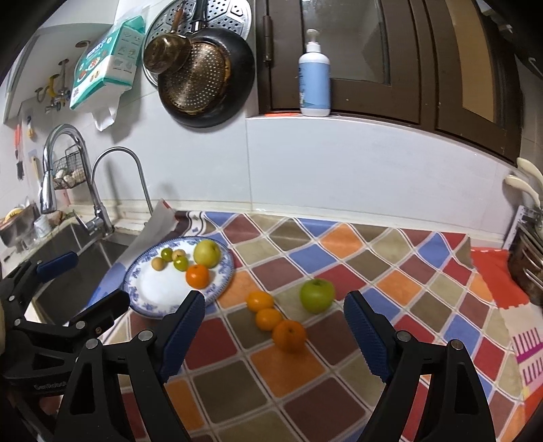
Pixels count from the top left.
Because of the plate at (157, 293), which side of the frame is the safe lane, right or left?
Answer:
Right.
A horizontal scan of the image sees the green round fruit at (166, 252) before the green apple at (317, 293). At which edge, right or left, does the scan finish?
Answer:
Right.
If the aim is to nudge the green round fruit at (166, 252) so it ends up nearer the green apple, should the gripper contact the green round fruit at (166, 252) on its left or right side from the camera's perspective?
Answer:
Left.
